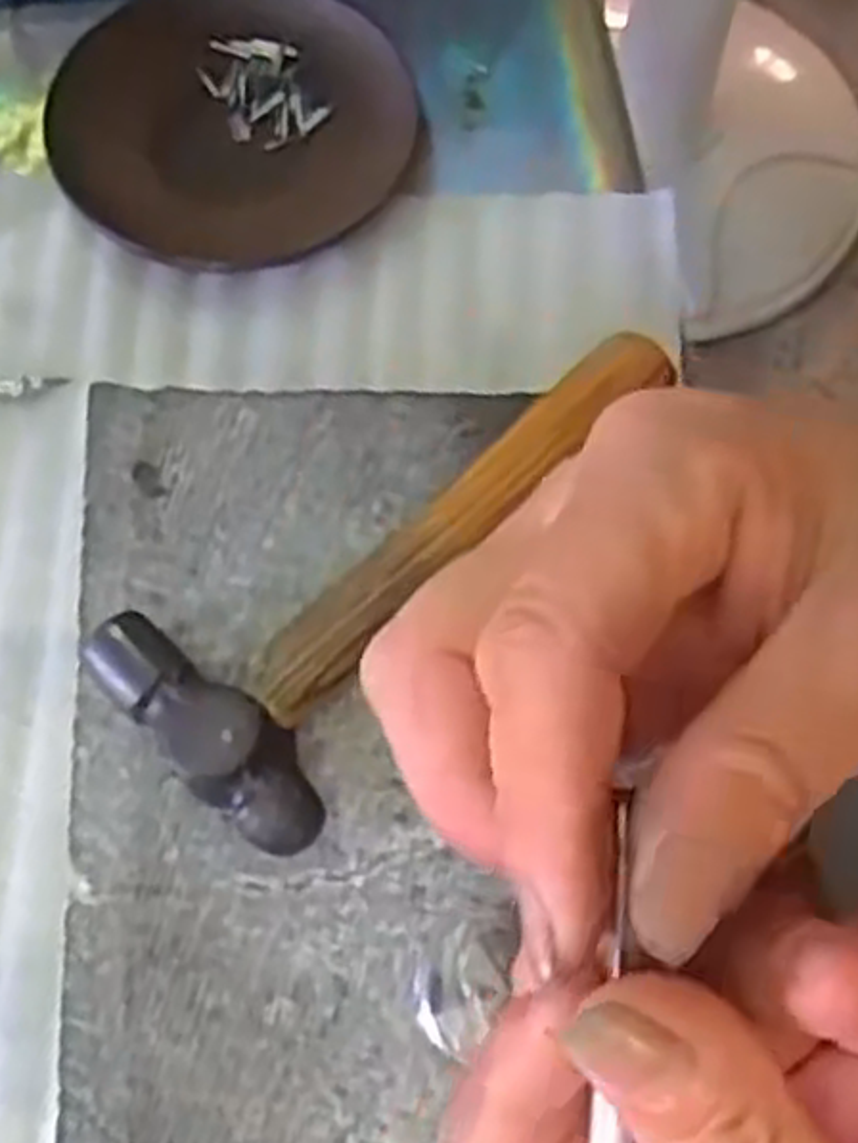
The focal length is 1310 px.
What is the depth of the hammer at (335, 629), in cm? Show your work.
Edge pixels: (633, 331), (239, 832)
Physical size parallel to the image plane ≈ 14.9 cm
Size in pixels = √((633 - 239)² + (832 - 331)²) = 637 px
Depth = focal length × physical size / size in pixels = 1310 × 14.9 / 637 = 30.6 cm
